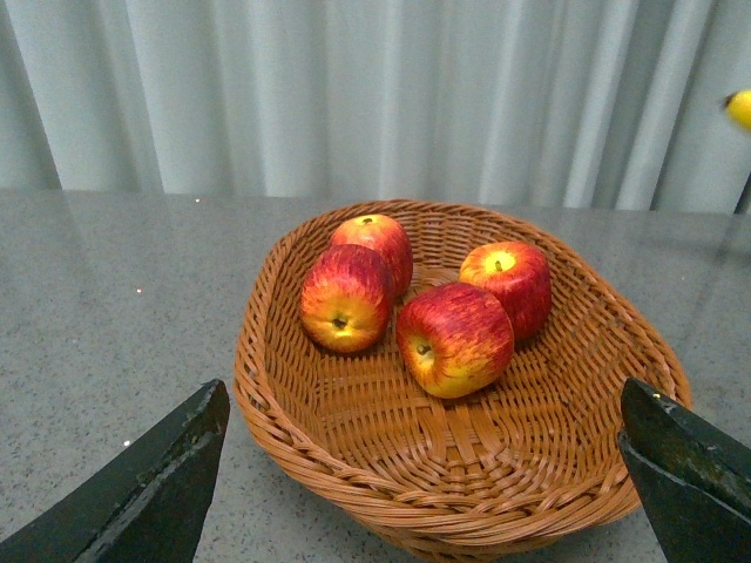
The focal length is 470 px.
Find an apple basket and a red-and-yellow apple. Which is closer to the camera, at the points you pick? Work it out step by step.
Apple basket: pixel (484, 475), depth ≈ 24.4 cm
Red-and-yellow apple: pixel (347, 286), depth ≈ 30.1 cm
Compare the depths: 24.4 < 30.1
Closer to the camera: apple basket
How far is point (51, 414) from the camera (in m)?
0.292
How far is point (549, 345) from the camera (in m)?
0.332
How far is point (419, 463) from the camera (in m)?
0.250
